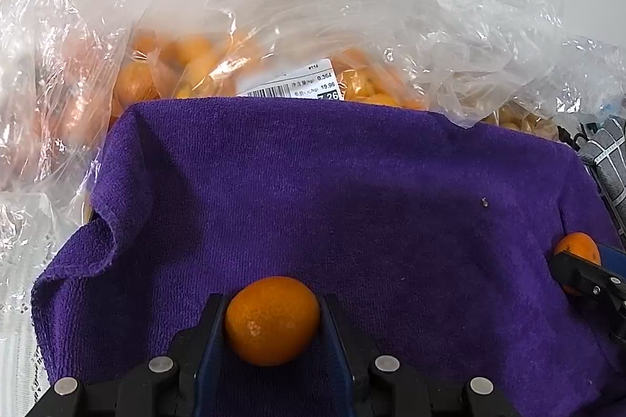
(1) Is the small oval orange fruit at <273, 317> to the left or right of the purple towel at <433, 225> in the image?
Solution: Left.
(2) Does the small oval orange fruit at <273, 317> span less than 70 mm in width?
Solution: Yes.
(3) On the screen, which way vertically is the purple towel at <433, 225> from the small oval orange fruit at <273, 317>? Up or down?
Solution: Up.
